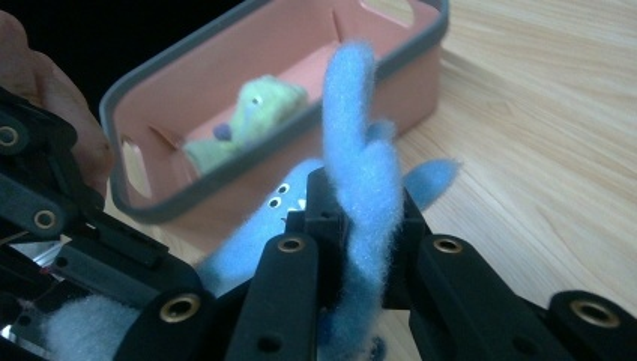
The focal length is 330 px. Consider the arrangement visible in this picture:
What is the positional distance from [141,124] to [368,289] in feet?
1.08

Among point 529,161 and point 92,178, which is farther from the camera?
point 529,161

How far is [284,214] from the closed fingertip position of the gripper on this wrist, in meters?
0.02

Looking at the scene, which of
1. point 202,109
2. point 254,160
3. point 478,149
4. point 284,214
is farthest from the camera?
point 202,109

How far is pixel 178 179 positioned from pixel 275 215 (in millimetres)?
244

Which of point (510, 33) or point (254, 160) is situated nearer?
point (254, 160)

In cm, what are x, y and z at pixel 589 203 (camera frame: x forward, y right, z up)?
(20.6, 17.3, -1.5)

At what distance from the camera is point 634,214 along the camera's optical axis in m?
0.20

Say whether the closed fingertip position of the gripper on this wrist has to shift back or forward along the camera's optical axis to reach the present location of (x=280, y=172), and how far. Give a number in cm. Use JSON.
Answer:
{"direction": "forward", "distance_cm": 12.0}

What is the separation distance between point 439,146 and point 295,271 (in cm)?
23.2

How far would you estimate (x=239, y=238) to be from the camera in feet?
0.39

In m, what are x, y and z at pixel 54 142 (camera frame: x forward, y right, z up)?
(0.083, -0.067, 0.010)

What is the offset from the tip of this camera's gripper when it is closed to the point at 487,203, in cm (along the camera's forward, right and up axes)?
(11.4, 10.9, -1.0)

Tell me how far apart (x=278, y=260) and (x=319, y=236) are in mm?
13

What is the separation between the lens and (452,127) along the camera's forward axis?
27.2 cm

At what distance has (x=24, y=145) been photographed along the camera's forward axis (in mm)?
79

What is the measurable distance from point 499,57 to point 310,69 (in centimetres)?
19.3

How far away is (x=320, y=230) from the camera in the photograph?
75mm

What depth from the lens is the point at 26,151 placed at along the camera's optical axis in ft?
0.26

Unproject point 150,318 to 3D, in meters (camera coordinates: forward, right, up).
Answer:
(0.052, -0.027, -0.022)

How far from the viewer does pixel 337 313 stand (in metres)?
0.07

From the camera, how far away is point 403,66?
0.716 ft

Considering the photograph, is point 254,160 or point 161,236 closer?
point 254,160

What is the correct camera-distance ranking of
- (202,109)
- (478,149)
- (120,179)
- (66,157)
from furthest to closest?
1. (202,109)
2. (478,149)
3. (120,179)
4. (66,157)

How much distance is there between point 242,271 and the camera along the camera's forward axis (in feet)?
0.36

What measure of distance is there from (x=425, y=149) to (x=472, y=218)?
70 millimetres

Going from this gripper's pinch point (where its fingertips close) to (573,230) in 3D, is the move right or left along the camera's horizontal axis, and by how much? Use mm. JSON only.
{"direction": "right", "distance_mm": 148}
